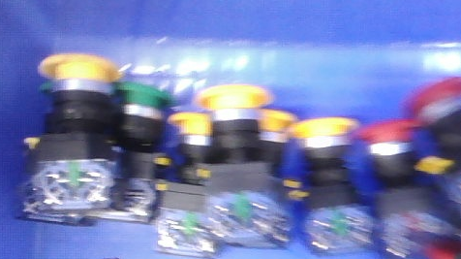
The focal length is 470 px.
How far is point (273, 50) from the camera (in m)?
0.304
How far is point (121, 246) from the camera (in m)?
0.283
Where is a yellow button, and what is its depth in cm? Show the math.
Position in the image: (60, 66)
Edge pixels: (79, 77), (80, 53)
Size in pixels = √((80 − 79)² + (77 − 53)²) = 24 px
Actual size ≈ 1.2 cm
Distance = focal length × actual size / size in pixels = 470 × 1.2 / 24 = 23.5 cm
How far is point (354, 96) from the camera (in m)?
0.298
